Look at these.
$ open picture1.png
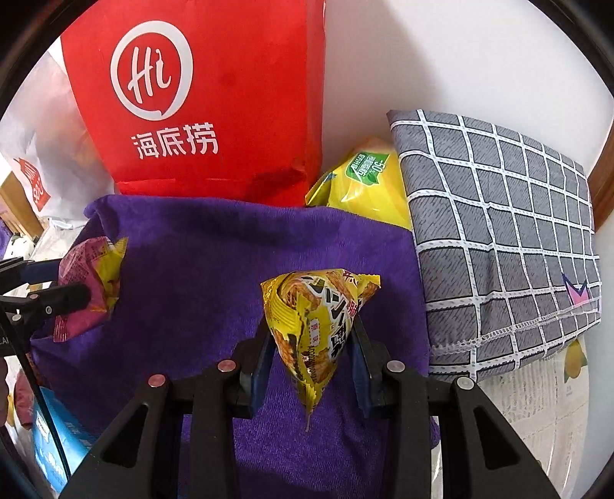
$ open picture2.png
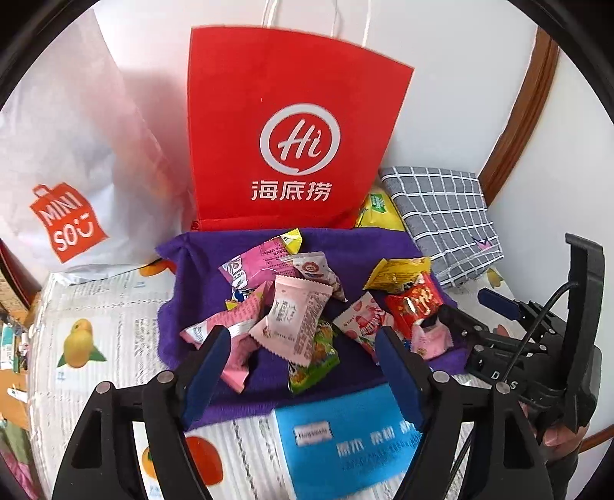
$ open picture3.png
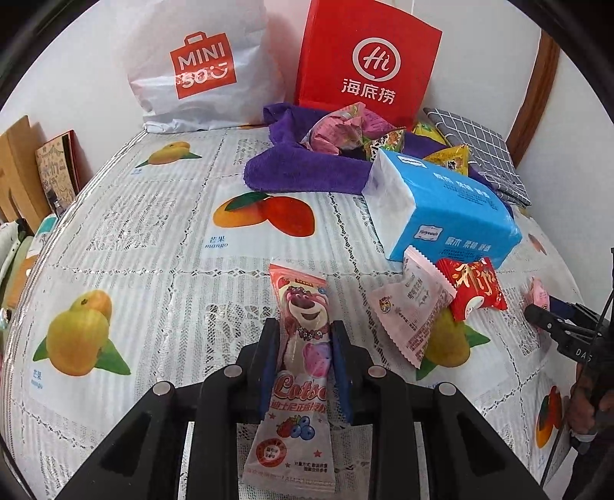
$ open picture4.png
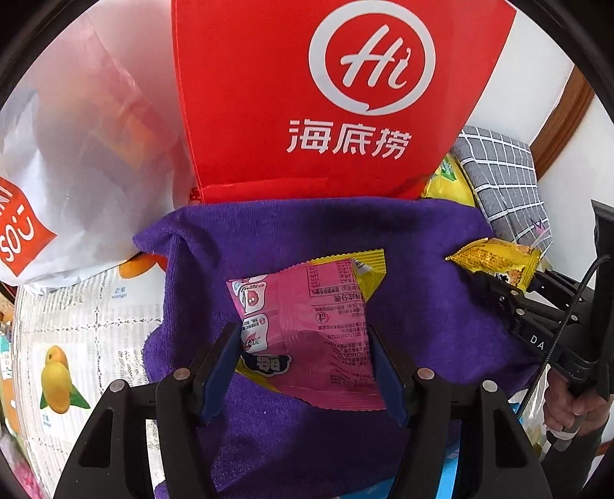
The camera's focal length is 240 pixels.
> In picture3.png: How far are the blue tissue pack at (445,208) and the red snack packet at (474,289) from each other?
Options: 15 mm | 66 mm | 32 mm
66 mm
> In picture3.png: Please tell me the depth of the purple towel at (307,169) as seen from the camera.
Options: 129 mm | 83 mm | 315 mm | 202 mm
202 mm
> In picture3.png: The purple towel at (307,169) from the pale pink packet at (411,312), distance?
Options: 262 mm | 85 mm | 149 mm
149 mm
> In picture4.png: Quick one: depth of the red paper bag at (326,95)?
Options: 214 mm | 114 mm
114 mm
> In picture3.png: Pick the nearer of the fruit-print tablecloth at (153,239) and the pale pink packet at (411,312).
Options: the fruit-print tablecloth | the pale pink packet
the pale pink packet
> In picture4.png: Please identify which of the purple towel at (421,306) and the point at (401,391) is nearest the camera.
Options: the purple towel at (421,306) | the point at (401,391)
the point at (401,391)
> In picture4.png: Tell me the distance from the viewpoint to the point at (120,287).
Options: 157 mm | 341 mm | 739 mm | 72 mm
157 mm
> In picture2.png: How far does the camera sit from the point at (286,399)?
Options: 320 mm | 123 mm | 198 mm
198 mm
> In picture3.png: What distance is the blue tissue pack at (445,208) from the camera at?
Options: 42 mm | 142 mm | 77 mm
142 mm
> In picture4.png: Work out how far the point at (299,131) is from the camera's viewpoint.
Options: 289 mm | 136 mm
136 mm
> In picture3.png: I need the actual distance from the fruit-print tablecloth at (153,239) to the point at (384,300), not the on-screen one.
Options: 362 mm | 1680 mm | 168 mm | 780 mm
168 mm
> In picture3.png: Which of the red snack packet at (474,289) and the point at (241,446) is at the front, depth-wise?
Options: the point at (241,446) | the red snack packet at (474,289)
the point at (241,446)
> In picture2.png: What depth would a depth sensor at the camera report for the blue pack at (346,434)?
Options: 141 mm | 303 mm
141 mm
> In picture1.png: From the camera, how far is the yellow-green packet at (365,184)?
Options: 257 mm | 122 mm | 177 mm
177 mm
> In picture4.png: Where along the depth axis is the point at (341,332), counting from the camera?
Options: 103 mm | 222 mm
103 mm
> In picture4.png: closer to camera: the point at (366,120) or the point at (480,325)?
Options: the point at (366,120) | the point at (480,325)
the point at (366,120)
